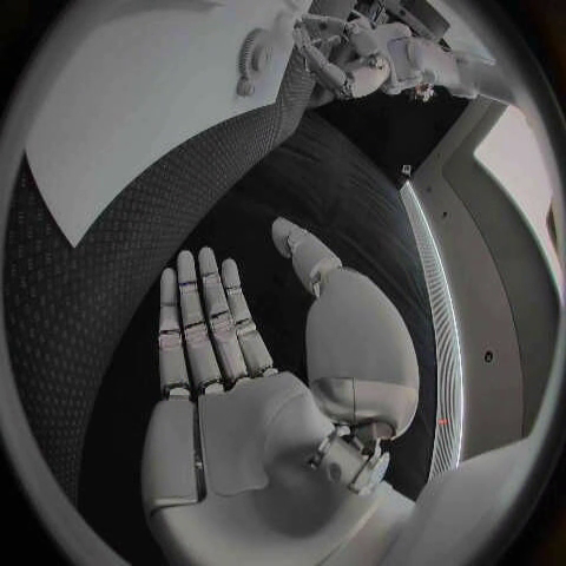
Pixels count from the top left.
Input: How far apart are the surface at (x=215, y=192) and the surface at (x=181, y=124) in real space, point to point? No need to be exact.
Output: My estimate is 6 inches.
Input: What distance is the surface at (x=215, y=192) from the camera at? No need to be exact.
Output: Estimated at 10 inches.
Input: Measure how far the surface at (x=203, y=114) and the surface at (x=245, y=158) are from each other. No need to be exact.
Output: Around 8 inches, point to point.
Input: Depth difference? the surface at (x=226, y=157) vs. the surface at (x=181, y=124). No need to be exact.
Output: by 5 inches
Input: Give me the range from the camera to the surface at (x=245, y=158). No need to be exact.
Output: The surface at (x=245, y=158) sits about 12 inches away.
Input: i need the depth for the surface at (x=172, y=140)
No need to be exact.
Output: Maybe 4 inches.
